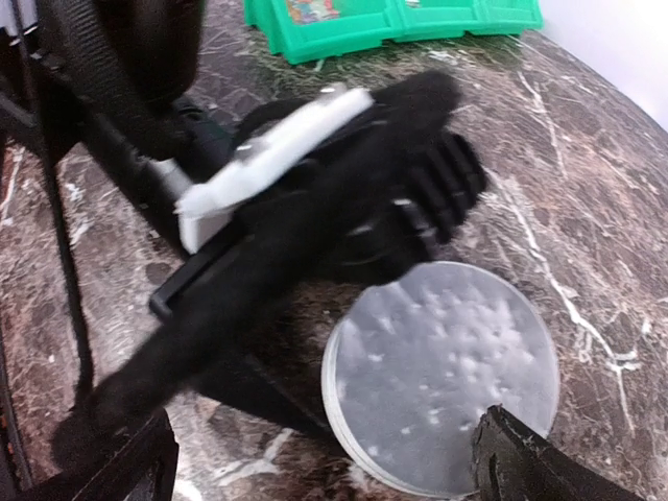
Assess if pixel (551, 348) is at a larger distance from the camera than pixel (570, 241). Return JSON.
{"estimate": false}
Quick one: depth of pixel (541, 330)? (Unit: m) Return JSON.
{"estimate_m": 0.112}
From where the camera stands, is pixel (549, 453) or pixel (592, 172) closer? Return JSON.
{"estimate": "pixel (549, 453)"}
